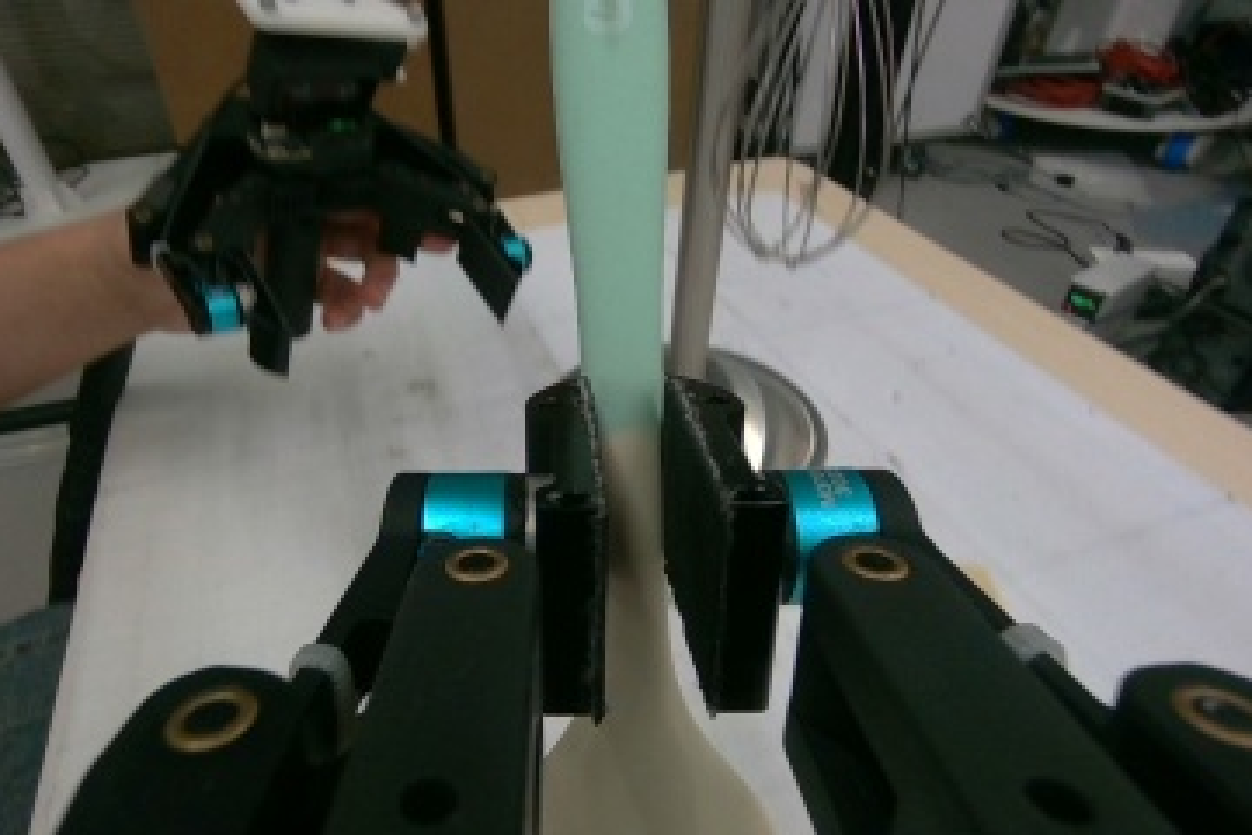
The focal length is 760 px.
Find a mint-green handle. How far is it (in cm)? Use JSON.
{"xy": [624, 328], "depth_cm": 9.4}
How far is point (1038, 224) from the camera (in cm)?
205.1
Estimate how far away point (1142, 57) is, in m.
2.318
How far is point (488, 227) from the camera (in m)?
0.305
